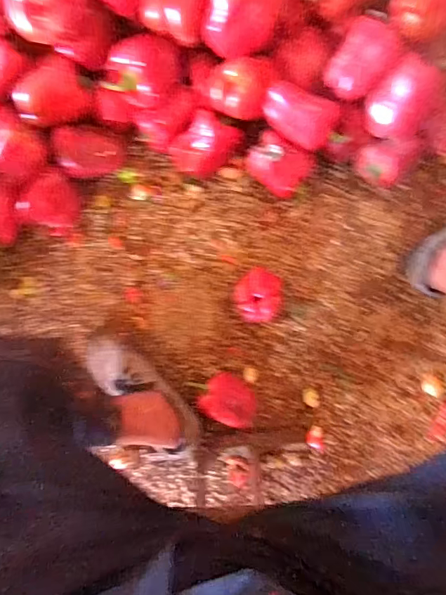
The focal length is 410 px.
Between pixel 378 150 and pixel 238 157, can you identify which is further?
pixel 238 157

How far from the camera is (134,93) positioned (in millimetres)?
650

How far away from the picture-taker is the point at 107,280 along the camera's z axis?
749mm

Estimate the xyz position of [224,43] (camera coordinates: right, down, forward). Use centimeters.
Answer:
(0.2, -38.2, 61.1)

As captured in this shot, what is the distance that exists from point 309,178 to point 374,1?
0.272 metres

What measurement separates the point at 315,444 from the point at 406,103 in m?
0.554

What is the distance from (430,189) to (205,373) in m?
0.504

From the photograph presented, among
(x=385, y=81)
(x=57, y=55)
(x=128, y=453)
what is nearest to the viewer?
(x=385, y=81)

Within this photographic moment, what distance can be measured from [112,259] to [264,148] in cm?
33.1

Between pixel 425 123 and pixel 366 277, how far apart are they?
0.254 meters

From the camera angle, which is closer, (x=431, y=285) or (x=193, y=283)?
(x=431, y=285)

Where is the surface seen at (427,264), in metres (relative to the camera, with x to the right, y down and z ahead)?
(0.318, -0.051, 0.635)

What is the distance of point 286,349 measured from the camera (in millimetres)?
724

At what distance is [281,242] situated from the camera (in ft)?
2.375

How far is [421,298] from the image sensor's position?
706 millimetres

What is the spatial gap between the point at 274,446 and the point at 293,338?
192 millimetres

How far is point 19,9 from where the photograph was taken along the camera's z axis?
576mm

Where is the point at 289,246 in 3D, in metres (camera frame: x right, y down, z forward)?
(0.117, -0.090, 0.723)

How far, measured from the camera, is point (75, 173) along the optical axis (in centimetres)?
70.8

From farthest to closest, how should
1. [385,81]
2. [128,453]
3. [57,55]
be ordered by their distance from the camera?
[128,453]
[57,55]
[385,81]

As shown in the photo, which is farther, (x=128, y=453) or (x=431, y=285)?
(x=128, y=453)

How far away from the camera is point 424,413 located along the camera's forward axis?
707mm

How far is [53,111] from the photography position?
0.663 m
